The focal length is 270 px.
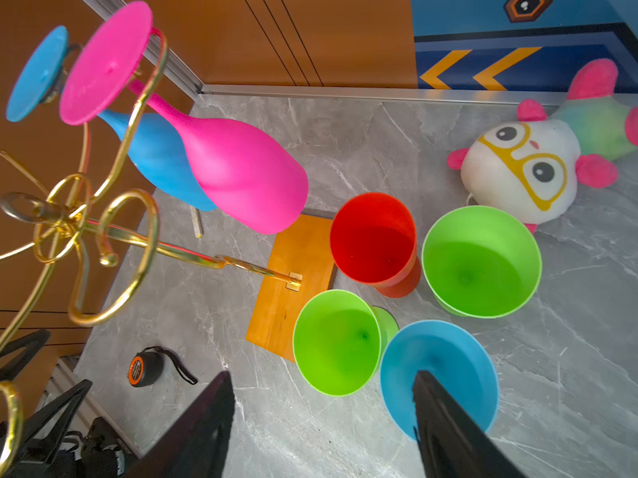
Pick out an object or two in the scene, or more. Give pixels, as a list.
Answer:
- red glass (374, 240)

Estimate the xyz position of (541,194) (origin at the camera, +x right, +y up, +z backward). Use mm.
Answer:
(241, 45, -285)

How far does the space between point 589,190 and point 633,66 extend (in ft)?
0.50

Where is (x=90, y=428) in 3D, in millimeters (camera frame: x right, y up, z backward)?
(-456, -355, -553)

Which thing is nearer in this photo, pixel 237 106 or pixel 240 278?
pixel 240 278

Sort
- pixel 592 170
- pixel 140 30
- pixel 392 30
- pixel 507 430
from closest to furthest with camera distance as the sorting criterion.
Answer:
pixel 140 30, pixel 592 170, pixel 507 430, pixel 392 30

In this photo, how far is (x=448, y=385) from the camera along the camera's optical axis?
8.70 inches

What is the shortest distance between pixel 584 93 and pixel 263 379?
561 mm

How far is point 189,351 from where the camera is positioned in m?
0.51

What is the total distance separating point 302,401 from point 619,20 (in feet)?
1.94

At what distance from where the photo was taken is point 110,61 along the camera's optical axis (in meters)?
0.15

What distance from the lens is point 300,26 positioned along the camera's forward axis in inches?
17.97

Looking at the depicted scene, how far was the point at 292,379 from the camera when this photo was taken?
41.9cm

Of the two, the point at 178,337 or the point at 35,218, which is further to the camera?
the point at 178,337

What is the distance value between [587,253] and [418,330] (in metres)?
0.26

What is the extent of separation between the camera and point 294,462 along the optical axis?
0.39m

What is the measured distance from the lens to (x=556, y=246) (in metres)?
0.33

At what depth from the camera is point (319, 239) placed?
0.43 metres
